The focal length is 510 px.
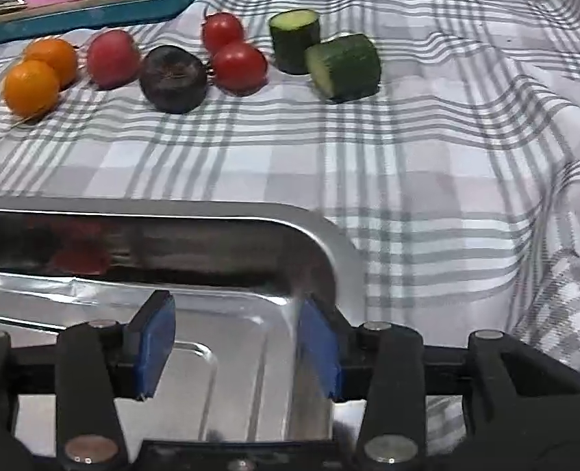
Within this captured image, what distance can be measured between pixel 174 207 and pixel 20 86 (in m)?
0.171

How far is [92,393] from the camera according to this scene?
70 millimetres

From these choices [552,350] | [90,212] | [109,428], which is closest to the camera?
[109,428]

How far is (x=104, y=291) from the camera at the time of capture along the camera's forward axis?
24.1cm

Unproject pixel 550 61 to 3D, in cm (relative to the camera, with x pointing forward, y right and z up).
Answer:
(34.3, 20.5, 12.7)

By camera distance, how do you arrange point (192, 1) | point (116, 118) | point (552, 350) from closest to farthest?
point (552, 350)
point (116, 118)
point (192, 1)

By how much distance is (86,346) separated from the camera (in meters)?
0.086

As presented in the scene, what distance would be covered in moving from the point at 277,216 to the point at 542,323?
0.128 metres

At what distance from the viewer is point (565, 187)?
0.612ft

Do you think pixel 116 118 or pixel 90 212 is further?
pixel 116 118

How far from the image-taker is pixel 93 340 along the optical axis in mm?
88

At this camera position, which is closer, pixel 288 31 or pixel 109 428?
pixel 109 428

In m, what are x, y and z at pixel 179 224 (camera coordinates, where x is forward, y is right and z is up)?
(0.230, -0.050, 0.005)

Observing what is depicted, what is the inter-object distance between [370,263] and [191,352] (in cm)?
9.0

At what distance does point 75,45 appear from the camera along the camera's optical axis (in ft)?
1.340

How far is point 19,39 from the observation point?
1.439 feet

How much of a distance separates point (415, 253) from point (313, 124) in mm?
109

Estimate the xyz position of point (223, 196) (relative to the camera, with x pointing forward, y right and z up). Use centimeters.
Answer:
(25.8, -3.4, 2.0)

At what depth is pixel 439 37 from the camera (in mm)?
362

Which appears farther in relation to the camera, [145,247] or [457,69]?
[457,69]

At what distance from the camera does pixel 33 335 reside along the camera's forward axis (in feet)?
0.732

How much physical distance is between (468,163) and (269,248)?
0.405 feet

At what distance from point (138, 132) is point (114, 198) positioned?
77 millimetres
